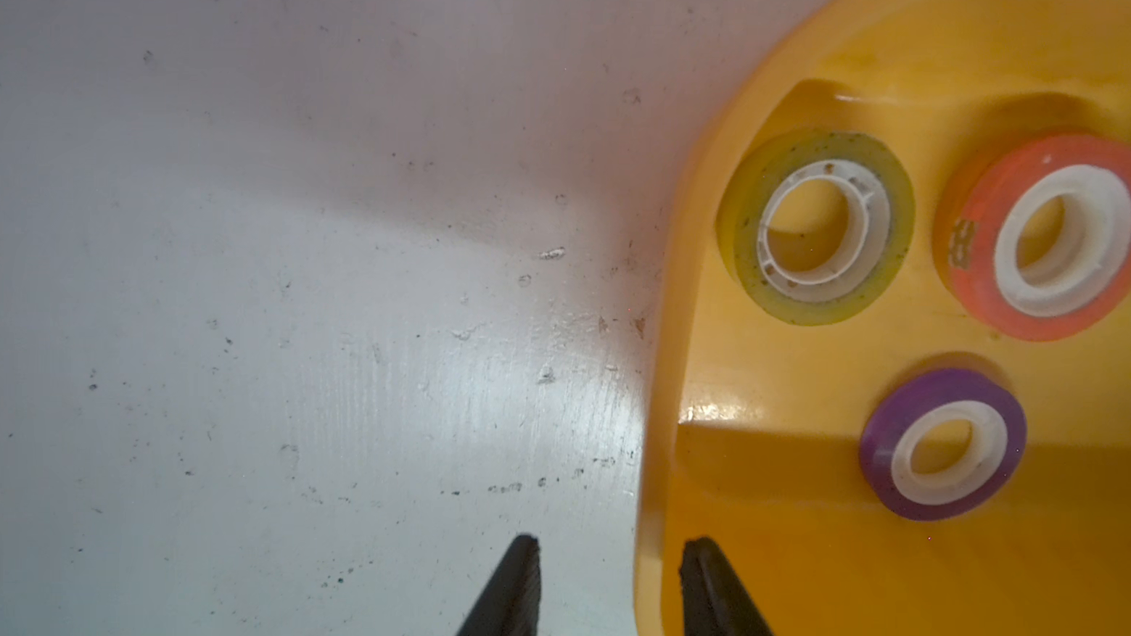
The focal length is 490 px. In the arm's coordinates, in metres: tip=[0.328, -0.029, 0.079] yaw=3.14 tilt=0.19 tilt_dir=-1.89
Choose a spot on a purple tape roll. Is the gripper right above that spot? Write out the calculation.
Purple tape roll: pixel (948, 395)
Spot straight below the gripper: (594, 391)
Error right in the picture ~ 0.115 m
Error up in the picture ~ -0.001 m
Picture right, in the arm's axes = (cos(yaw), sin(yaw)) = (cos(3.14), sin(3.14)) = (-1.000, 0.002)
Picture up, in the arm's axes = (-sin(yaw), cos(yaw)) = (-0.002, -1.000)
Move = error right * picture right + error up * picture up = 0.115 * (-1.000, 0.002) + (-0.001) * (-0.002, -1.000) = (-0.115, 0.001) m
Goal = tip + move = (0.328, -0.029) + (-0.115, 0.001) = (0.213, -0.028) m
Length of the move = sqrt((-0.115)**2 + 0.001**2) = 0.115 m
Lined up (within 0.02 m)? 0.115 >= 0.02, so no
